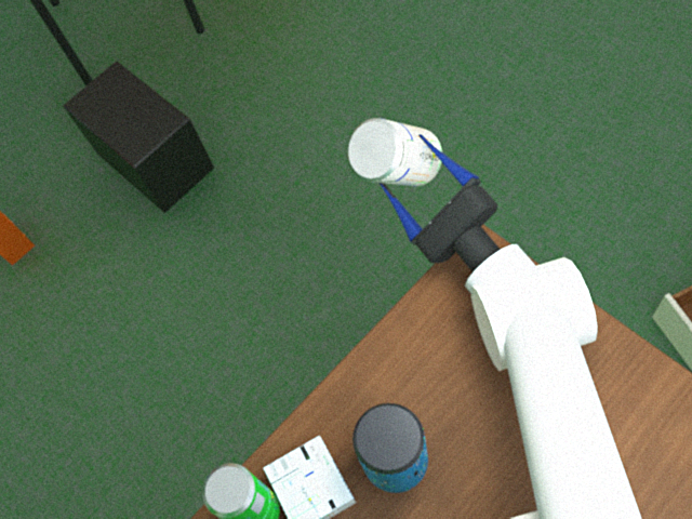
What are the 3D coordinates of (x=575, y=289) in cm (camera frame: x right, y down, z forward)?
(24.1, 3.1, 83.7)

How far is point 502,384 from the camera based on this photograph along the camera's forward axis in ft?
3.07

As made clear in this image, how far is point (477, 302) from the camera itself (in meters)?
0.89

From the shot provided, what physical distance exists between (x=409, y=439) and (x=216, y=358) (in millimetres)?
1235

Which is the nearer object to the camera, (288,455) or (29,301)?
(288,455)

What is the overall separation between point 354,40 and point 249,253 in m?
0.75

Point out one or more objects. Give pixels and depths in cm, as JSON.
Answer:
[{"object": "can", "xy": [393, 154], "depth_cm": 91.2}, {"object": "box", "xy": [309, 482], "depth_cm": 88.4}]

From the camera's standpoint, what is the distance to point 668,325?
5.968ft

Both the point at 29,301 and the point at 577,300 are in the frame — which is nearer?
the point at 577,300

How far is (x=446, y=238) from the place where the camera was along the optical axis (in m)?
0.91

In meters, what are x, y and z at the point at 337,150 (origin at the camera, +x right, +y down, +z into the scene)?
(-0.022, -0.302, 2.211)

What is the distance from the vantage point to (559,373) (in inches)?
28.70

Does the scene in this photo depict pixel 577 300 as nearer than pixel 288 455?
Yes

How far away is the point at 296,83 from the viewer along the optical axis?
7.658ft

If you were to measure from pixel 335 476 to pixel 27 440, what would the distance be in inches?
52.37

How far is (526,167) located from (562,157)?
0.10 meters

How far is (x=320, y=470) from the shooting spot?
2.915ft

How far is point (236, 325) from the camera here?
2014 mm
